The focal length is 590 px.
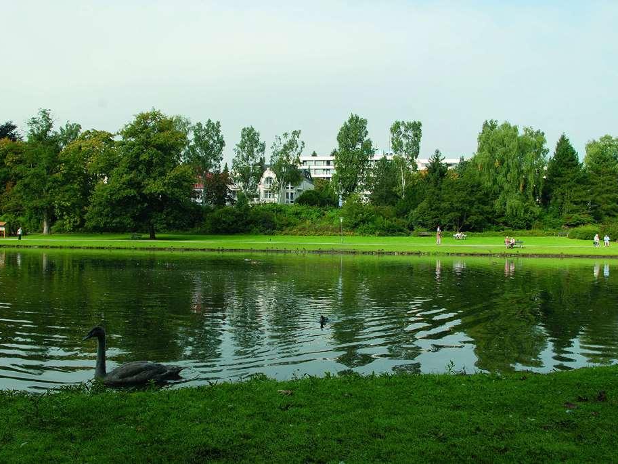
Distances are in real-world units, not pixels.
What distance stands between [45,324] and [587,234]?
68906 mm

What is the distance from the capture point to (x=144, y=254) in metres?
49.6

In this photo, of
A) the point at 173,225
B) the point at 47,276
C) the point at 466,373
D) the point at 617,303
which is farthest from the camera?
the point at 173,225

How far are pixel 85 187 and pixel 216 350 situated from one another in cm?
7157

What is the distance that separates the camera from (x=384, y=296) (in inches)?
975

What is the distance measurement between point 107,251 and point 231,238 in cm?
2100

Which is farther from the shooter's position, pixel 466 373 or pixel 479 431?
pixel 466 373

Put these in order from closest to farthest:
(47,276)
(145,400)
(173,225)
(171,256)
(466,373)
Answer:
(145,400) < (466,373) < (47,276) < (171,256) < (173,225)

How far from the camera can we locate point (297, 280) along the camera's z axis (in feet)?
101

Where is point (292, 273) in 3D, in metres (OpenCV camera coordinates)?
(-0.94, 2.40, 34.46)

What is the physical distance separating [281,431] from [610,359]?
9705 mm

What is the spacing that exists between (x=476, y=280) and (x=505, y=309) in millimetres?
9626

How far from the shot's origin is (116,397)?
9.26 m

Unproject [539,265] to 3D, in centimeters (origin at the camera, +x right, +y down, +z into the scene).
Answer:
(1666, 240, 4254)

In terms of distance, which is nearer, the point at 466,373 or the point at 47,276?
the point at 466,373

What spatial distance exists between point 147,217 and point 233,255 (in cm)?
2321

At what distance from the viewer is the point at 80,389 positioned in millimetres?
10379

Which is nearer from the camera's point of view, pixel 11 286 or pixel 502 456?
pixel 502 456

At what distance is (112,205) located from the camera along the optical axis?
223 feet

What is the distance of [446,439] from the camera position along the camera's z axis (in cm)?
720

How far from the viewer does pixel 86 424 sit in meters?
7.94

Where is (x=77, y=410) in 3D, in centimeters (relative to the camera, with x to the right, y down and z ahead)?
(-329, 253, 850)

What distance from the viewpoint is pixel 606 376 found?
10.4 metres
